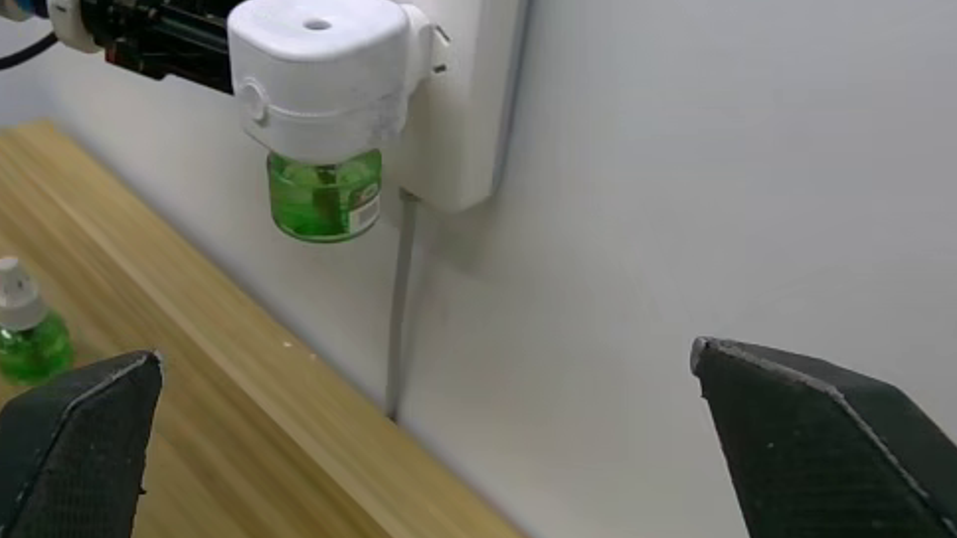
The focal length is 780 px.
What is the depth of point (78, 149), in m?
0.67
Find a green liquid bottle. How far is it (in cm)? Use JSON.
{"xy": [323, 202], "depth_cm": 28.1}
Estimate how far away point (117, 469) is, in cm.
8.7
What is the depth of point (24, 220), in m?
0.58
